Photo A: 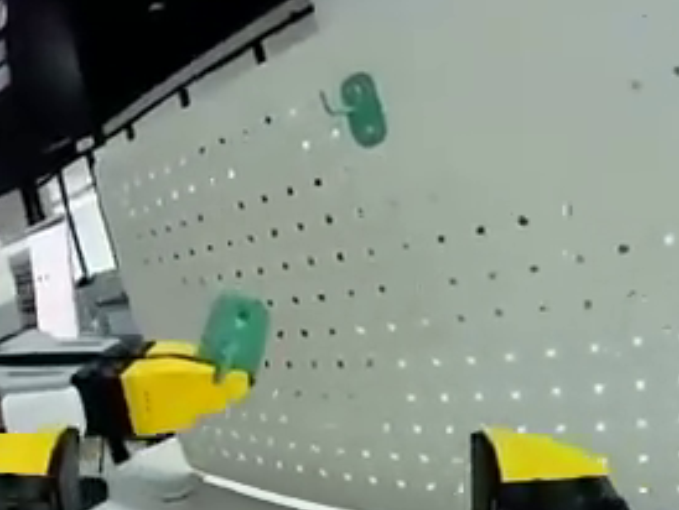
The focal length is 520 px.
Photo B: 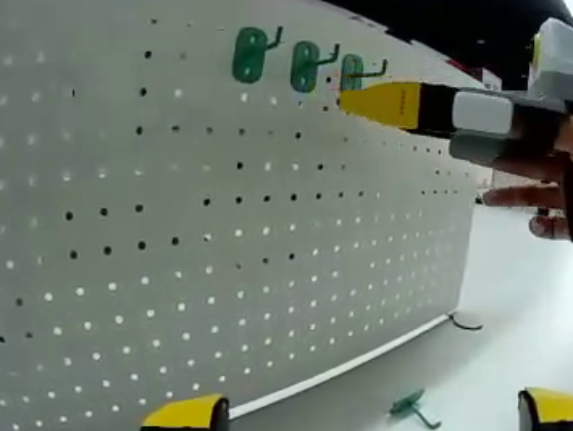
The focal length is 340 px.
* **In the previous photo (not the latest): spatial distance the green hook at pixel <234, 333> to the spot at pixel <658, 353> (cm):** 22.1
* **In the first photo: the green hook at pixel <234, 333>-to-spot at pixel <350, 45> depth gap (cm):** 10.2
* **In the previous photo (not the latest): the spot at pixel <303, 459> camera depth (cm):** 43.3
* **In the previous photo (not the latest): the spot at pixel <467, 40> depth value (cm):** 26.2
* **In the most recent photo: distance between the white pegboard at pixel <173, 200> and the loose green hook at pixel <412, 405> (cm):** 29.1
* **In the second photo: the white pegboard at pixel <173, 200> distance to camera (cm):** 23.6
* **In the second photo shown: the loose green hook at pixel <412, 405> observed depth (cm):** 28.8
